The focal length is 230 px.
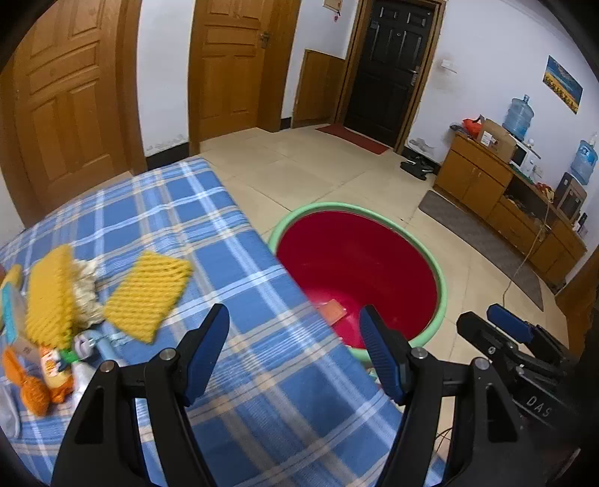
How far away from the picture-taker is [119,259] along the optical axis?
0.20 metres

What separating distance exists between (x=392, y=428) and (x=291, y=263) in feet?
0.92

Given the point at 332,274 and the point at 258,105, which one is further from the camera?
the point at 258,105

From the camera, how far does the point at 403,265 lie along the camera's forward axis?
1.162 ft

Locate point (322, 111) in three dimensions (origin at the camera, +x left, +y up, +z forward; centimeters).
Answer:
(-30.6, 162.5, 238.4)

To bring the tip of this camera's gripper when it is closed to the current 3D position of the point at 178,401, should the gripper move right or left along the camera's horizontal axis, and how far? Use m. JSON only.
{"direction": "left", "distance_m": 0.037}

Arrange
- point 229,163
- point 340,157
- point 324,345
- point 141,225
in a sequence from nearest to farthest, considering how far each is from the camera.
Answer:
point 324,345, point 141,225, point 229,163, point 340,157

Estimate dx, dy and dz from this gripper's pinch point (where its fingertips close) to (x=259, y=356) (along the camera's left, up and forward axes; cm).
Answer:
(2.9, -5.0, 3.4)

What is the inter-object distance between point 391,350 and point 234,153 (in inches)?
71.21

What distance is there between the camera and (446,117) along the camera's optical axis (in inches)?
66.64

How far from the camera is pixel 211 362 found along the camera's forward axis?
0.09m

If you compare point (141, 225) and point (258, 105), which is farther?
point (258, 105)

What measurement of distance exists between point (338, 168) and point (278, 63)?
1.16 meters

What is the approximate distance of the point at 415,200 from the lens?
5.098 ft

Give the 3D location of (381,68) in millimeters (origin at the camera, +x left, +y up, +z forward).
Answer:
(-982, 2079, 1939)

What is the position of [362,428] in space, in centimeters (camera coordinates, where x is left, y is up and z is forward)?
(-5.1, -13.8, 13.1)

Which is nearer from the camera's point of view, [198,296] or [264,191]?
[198,296]

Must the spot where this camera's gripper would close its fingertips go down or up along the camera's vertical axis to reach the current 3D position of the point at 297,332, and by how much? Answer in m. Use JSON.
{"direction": "down", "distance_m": 0.036}

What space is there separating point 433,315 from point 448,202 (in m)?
1.90

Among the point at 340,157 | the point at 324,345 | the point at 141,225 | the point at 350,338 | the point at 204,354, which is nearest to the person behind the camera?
the point at 204,354

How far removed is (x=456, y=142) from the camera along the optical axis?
1.39 meters

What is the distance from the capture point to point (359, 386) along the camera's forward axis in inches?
6.12

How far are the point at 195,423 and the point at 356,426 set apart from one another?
11.9cm

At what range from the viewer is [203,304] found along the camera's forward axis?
0.19 m

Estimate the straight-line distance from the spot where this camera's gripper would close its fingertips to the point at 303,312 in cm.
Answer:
7.1

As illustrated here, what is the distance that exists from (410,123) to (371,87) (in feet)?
2.20

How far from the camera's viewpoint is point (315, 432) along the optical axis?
0.13 metres
